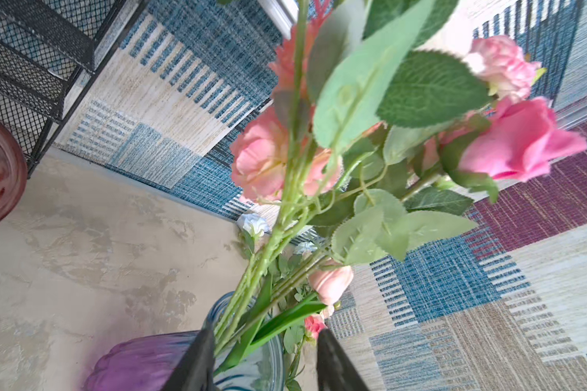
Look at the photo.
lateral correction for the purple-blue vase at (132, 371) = left
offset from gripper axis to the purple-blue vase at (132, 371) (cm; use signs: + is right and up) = -12.9, -17.2
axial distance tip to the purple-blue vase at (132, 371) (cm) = 9.6
